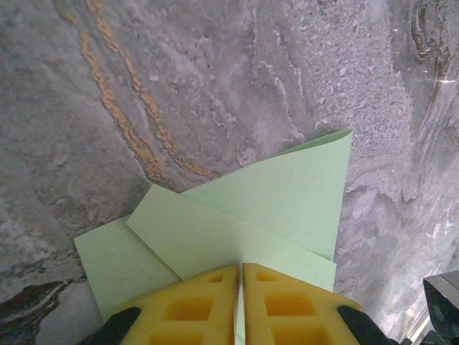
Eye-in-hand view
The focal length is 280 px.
- From the wrist camera, does the paper at (123,269) show up left or right of the gripper?
- left
- In the tool frame, what's the up-or-down component of the offset to the paper at (123,269) from the tool axis?
- up by 1 in
